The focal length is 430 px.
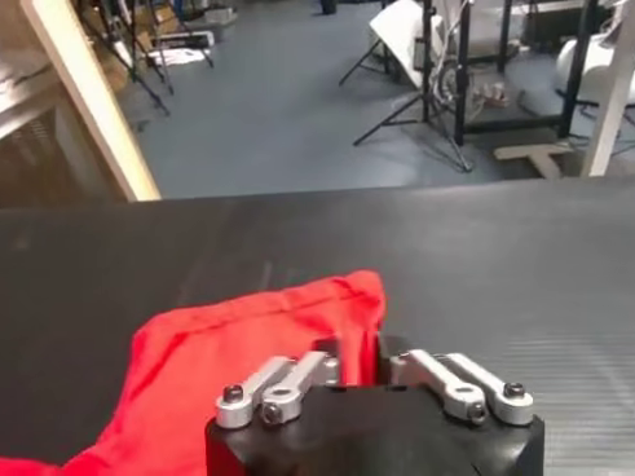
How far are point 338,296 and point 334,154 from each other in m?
1.98

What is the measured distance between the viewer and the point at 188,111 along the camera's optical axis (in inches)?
118.29

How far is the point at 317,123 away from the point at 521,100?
3.802 ft

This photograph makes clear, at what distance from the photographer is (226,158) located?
2.35 metres

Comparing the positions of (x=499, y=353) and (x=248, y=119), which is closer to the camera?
(x=499, y=353)

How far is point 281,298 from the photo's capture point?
0.841ft

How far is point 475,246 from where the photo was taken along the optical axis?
0.27 meters

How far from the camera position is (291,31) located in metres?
4.46

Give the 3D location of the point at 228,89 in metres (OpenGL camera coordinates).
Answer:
(-0.669, 1.116, -3.259)

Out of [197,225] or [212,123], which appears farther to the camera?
[212,123]

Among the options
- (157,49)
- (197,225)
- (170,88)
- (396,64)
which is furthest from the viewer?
(157,49)

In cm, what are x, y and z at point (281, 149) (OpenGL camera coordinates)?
(-19.2, 47.7, -232.1)

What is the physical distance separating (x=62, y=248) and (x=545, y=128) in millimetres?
2186

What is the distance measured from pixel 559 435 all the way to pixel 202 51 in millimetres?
4467

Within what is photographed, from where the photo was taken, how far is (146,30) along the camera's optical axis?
4.28 metres

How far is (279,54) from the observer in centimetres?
380.3

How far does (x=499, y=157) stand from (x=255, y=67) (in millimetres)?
2472

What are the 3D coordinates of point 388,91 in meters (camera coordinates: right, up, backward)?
(0.464, 0.950, -2.747)

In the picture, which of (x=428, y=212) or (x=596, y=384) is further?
(x=428, y=212)

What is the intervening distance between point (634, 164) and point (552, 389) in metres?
1.94

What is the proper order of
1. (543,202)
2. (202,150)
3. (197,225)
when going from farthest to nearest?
(202,150) → (197,225) → (543,202)

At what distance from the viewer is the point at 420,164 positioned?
1.93 meters

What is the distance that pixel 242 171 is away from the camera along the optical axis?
2.19 m
